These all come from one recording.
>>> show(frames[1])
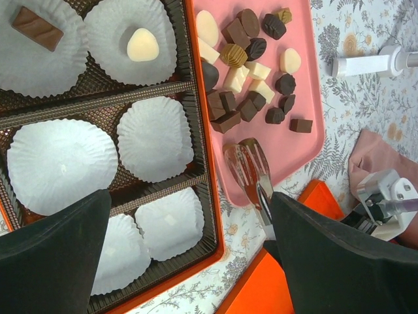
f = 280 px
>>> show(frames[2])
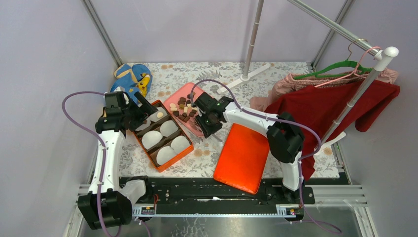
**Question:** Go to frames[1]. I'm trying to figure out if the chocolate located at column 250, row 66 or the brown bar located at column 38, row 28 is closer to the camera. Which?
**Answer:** The brown bar

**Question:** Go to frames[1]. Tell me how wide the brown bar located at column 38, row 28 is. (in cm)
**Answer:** 2 centimeters

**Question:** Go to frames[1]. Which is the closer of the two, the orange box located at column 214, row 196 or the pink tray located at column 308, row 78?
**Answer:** The orange box

